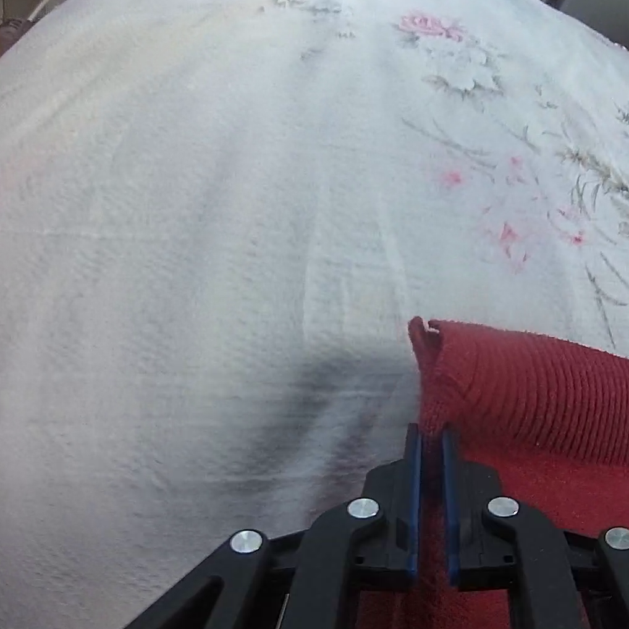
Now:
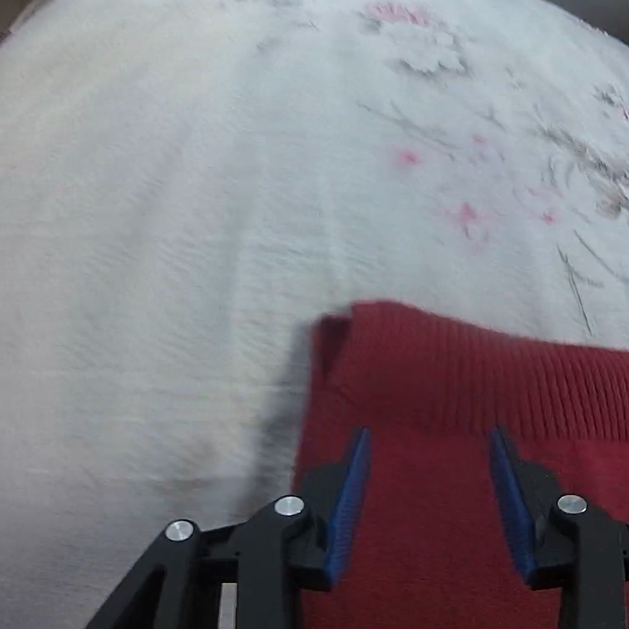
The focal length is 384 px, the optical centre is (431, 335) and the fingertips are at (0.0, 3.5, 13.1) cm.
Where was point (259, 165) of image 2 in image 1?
[315, 178]
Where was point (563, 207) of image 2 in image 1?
[590, 229]
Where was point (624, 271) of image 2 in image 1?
out of view
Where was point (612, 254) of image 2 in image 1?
out of view
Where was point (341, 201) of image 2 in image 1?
[396, 218]
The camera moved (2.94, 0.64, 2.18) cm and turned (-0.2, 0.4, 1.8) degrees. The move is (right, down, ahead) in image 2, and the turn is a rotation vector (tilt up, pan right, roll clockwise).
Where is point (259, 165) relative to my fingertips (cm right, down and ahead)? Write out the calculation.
Match in image 1: (315, 178)
Lens distortion: too large to triangulate
Depth ≈ 21.4 cm
Right of the camera ≈ -11.2 cm
Down from the camera ≈ -11.1 cm
Offset = (right, down, depth) - fingertips = (-11.2, -11.1, 21.4) - (0.0, 3.5, 13.1) = (-11.2, -14.6, 8.3) cm
If I closed now, would that point be between the fingertips? no
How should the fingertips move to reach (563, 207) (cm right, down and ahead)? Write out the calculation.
Match in image 1: (590, 229)
Lens distortion: too large to triangulate
Depth ≈ 31.6 cm
Right of the camera ≈ 11.8 cm
Down from the camera ≈ -11.4 cm
Offset = (right, down, depth) - fingertips = (11.8, -11.4, 31.6) - (0.0, 3.5, 13.1) = (11.8, -14.9, 18.5) cm
If I closed now, would that point be between the fingertips? no
